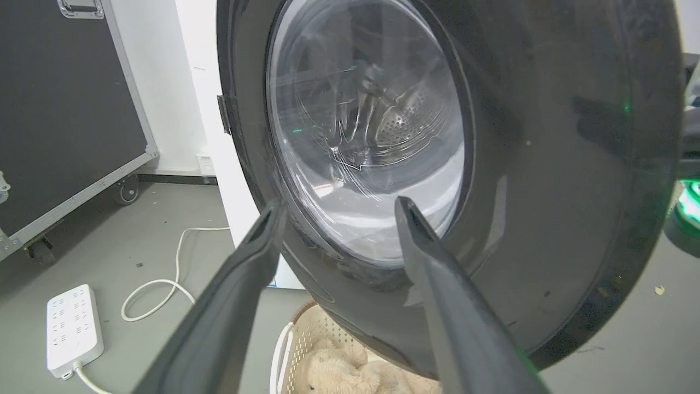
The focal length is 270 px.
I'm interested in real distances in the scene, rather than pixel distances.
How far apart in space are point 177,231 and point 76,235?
37.5 centimetres

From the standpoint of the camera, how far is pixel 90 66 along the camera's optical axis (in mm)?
823

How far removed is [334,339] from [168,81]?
1.063 metres

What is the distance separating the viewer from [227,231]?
918mm

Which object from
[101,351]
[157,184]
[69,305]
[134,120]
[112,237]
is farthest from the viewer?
[157,184]

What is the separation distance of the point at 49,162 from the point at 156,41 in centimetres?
51.8

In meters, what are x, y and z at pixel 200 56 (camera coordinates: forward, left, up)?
(0.411, 0.228, 0.210)

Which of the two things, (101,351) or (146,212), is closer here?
(101,351)

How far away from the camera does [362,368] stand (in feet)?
1.349

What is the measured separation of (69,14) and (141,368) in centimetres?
99.8

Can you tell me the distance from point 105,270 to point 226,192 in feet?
1.895

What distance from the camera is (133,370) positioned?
1.738 ft

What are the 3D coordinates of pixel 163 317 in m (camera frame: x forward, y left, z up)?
(0.636, 0.442, -0.308)

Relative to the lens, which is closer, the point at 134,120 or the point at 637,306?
the point at 637,306

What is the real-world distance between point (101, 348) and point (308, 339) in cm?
48.0

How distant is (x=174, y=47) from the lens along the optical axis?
924 millimetres

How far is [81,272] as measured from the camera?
0.766 metres

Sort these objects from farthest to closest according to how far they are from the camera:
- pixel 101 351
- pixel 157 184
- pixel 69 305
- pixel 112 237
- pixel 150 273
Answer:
pixel 157 184, pixel 112 237, pixel 150 273, pixel 69 305, pixel 101 351

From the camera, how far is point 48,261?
0.778 metres

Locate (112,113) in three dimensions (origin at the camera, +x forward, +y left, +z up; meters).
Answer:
(0.921, 0.830, 0.275)

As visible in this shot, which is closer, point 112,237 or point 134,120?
point 112,237

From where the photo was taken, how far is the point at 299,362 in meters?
0.455

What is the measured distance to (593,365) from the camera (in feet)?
1.715
